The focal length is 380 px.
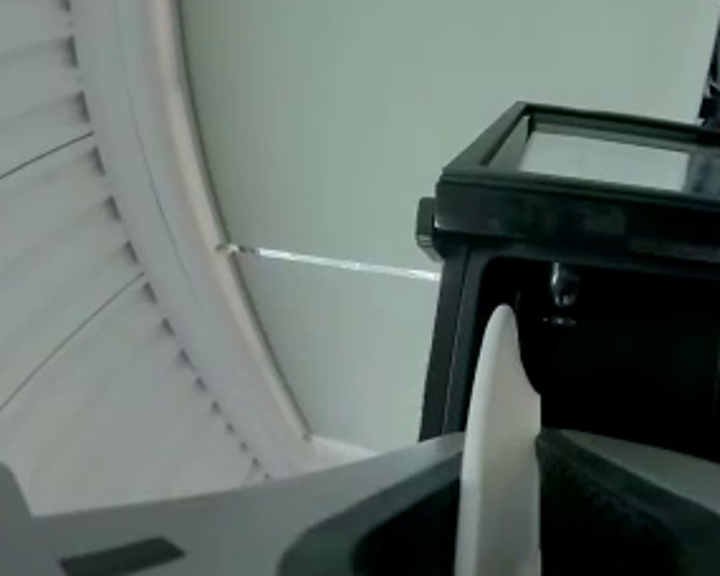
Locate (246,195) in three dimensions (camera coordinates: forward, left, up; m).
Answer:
(1.875, 0.546, 0.417)

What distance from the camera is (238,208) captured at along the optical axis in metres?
1.95

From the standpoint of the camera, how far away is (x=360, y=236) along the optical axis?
1.70m

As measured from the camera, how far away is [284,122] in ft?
5.07

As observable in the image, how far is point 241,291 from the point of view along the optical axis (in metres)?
2.29

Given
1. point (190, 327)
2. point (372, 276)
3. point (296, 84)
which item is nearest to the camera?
point (296, 84)

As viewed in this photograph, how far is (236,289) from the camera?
2266mm

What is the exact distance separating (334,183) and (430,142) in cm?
46.4

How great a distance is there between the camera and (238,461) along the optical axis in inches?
115.04

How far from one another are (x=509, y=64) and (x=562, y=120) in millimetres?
745

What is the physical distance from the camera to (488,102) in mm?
1118

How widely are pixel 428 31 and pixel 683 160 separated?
101.3 cm

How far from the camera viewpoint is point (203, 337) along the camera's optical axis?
7.667ft

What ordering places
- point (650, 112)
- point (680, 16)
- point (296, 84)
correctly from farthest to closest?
1. point (296, 84)
2. point (650, 112)
3. point (680, 16)

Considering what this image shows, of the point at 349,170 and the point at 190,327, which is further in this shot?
the point at 190,327

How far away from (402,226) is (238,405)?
1808 millimetres

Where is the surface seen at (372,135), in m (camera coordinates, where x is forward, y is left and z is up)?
(1.394, -0.023, 0.561)

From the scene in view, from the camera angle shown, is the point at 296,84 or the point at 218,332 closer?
the point at 296,84

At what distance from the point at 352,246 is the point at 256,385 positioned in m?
1.35

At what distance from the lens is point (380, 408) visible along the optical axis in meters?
2.47

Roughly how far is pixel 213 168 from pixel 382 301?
102.8cm

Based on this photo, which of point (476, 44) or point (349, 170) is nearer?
point (476, 44)

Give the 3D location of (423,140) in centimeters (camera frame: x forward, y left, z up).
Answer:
(130.8, -20.1, 52.5)
